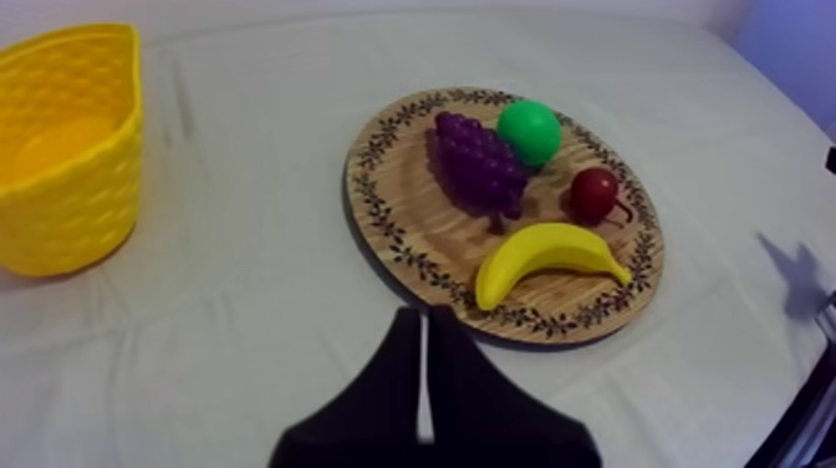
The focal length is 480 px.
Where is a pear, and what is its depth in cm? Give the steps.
Location: (530, 130)
Endpoints: (510, 105), (553, 156)
Apparent size = √((553 - 510)² + (156 - 105)²) = 67 px
Physical size ≈ 6.8 cm
Distance from the camera = focal length × physical size / apparent size = 480 × 6.8 / 67 = 48.7 cm
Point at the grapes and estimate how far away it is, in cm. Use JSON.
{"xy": [480, 163], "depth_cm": 41.7}
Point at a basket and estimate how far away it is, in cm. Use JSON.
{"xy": [62, 142], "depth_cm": 39.0}
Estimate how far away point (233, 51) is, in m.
0.564
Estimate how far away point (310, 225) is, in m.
0.403
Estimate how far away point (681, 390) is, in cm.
35.3
